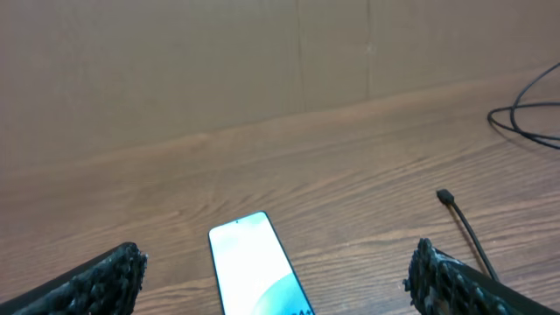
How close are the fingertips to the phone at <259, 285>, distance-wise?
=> 19.9 centimeters
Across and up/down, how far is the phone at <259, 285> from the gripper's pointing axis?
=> 2.0 centimeters left / 15.8 centimeters down
